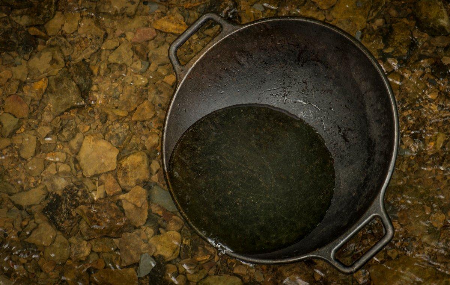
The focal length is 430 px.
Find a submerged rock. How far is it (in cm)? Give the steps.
Position in the image: (63, 93)
Opposite edges: (60, 71), (65, 110)
Size in pixels = √((65 − 60)² + (110 − 71)²) = 39 px
Real size ≈ 6.3 cm
Distance = focal length × real size ÷ size in pixels = 430 × 6.3 ÷ 39 = 69.5 cm
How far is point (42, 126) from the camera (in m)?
0.689
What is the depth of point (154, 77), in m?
0.698
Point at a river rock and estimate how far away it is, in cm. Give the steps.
Position in the image: (104, 218)
Opposite edges: (79, 206), (131, 230)
Size in pixels = √((131 − 79)² + (230 − 206)²) = 57 px
Real size ≈ 8.9 cm
Distance = focal length × real size ÷ size in pixels = 430 × 8.9 ÷ 57 = 67.1 cm
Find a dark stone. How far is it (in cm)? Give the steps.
Position in the image: (65, 208)
Opposite edges: (54, 226), (77, 188)
Size in pixels = √((77 − 54)² + (226 − 188)²) = 44 px
Real size ≈ 6.9 cm
Distance = focal length × real size ÷ size in pixels = 430 × 6.9 ÷ 44 = 67.4 cm
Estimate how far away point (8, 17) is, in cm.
69.7
